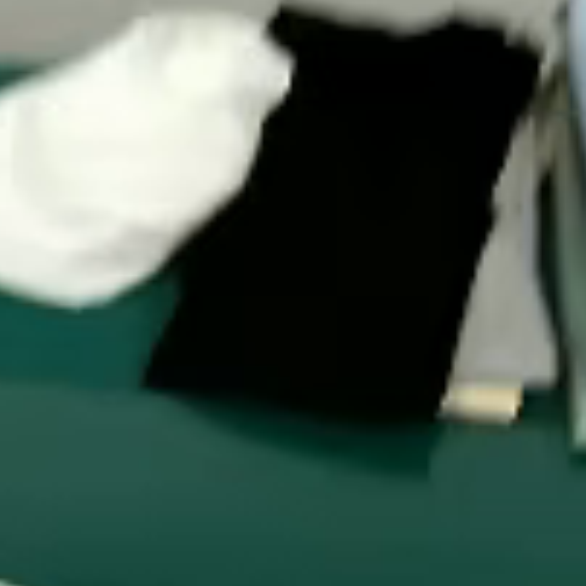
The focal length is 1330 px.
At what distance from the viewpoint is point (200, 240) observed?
0.681 m

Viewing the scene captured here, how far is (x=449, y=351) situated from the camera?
646 mm

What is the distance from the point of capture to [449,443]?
25.25 inches

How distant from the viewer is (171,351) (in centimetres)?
64.6

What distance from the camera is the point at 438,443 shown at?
641mm

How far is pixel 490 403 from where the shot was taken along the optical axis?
0.645m

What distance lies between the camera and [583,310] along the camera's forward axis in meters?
0.660

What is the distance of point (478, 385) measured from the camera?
649 millimetres

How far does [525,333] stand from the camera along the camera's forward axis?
66.4cm
